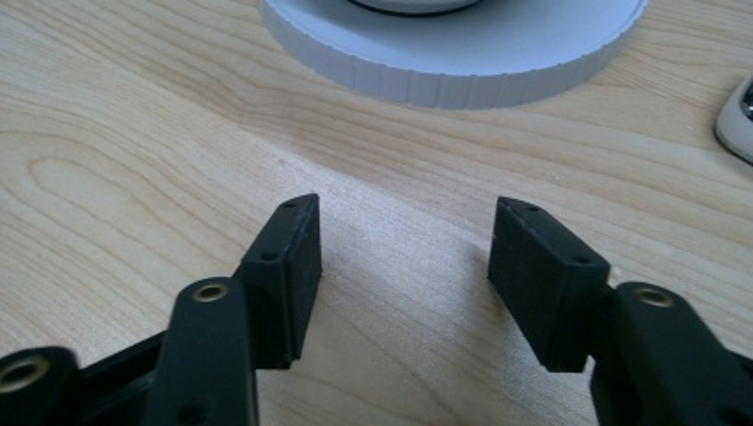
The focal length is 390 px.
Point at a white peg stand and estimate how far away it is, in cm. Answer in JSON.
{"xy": [499, 54], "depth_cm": 13.1}
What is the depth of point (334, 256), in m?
0.110
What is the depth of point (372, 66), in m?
0.130
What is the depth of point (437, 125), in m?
0.133
